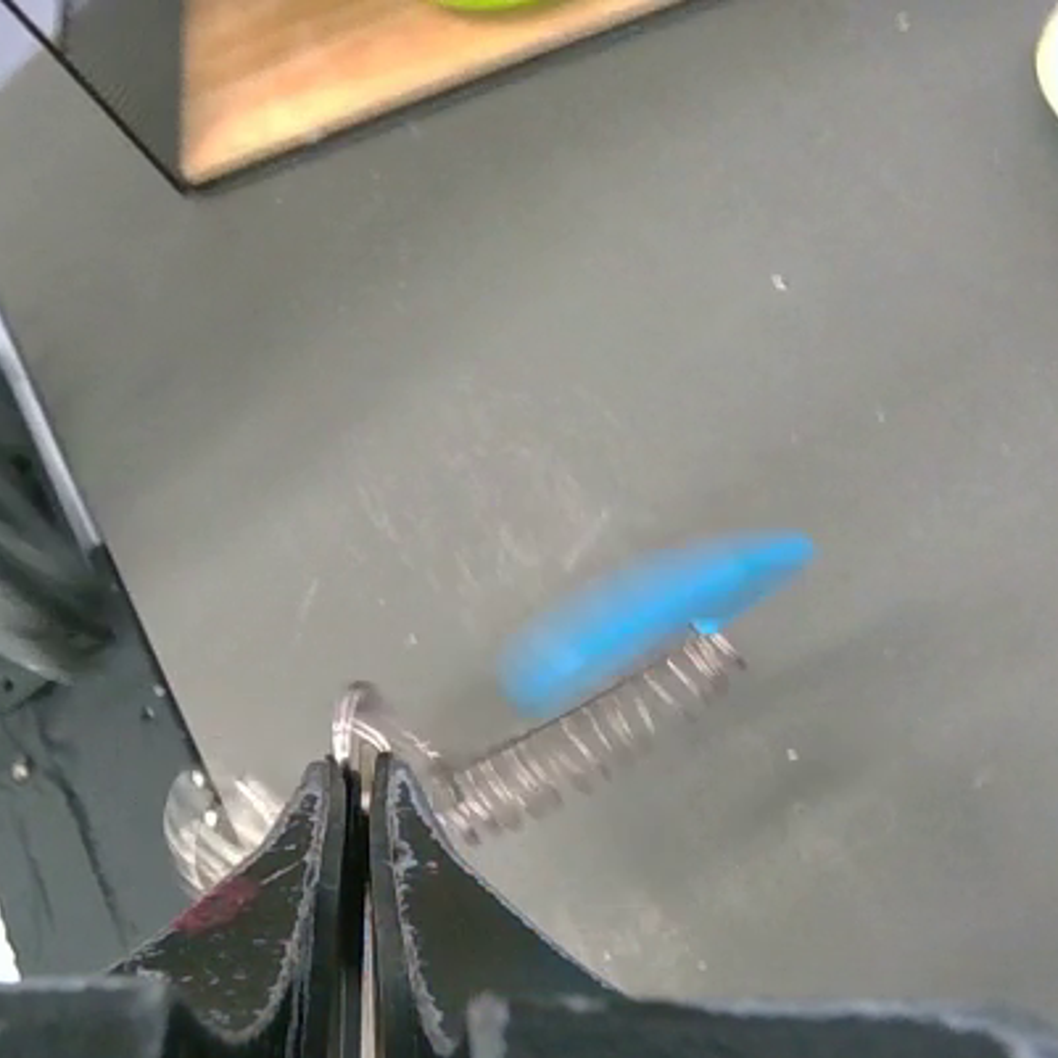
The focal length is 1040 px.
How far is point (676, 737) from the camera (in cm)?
34.9
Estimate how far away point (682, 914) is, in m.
0.34
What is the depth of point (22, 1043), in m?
0.03
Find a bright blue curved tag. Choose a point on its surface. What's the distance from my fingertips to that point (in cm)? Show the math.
Where the fingertips would meet: pixel (364, 782), depth ≈ 14.9 cm
Bright blue curved tag: pixel (605, 631), depth ≈ 36.7 cm
Ahead = object depth − fingertip depth = 36.7 − 14.9 = 21.8 cm
Right of the fingertips ≈ 8.0 cm
Down from the fingertips ≈ -2.4 cm
Total distance = √(ahead² + right² + down²) = √(21.8² + 8.0² + (-2.4)²) = 23.3 cm
